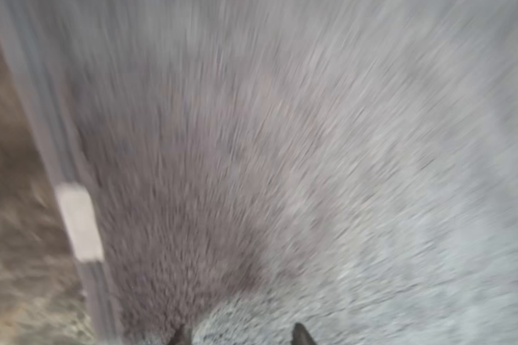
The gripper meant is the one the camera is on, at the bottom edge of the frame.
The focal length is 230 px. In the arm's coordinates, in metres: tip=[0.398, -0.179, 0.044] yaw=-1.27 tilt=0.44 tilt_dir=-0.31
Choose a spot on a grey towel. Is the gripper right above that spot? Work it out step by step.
Grey towel: at (324, 158)
Going straight down, the gripper lands at: (221, 294)
Gap right in the image ≈ 0.059 m
Gap up in the image ≈ 0.070 m
Image right, in the arm's axes = (cos(yaw), sin(yaw)) = (cos(-1.27), sin(-1.27)) = (0.296, -0.955)
Image up, in the arm's axes = (-sin(yaw), cos(yaw)) = (0.955, 0.296)
Move = gap right × image right + gap up × image up = 0.059 × (0.296, -0.955) + 0.070 × (0.955, 0.296) = (0.084, -0.036) m
Goal = tip + move = (0.398, -0.179) + (0.084, -0.036) = (0.482, -0.215) m
Distance to move = √(0.084² + (-0.036)²) = 0.091 m
Lined up (within 0.02 m)? 0.091 ≥ 0.02, so no
